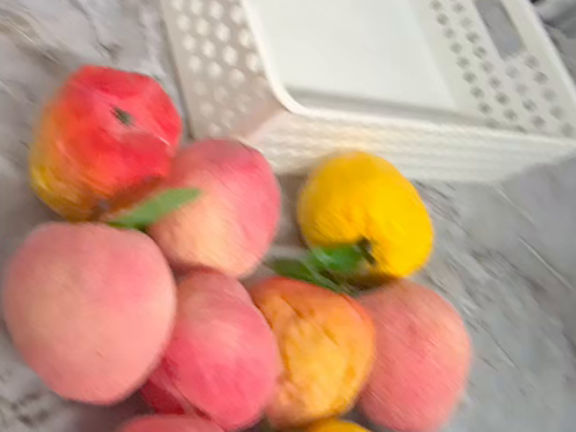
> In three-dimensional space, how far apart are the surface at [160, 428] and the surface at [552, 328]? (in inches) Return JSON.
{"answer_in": 15.8}
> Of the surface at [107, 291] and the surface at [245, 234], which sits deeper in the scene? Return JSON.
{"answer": "surface at [245, 234]"}
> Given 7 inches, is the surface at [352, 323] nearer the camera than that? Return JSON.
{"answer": false}
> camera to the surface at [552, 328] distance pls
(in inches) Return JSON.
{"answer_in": 21.8}
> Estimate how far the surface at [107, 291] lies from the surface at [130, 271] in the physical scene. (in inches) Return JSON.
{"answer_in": 0.5}
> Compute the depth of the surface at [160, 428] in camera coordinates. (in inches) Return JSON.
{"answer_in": 9.1}
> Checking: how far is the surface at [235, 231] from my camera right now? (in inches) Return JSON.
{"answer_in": 11.1}
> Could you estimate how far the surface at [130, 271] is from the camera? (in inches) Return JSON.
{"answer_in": 8.7}
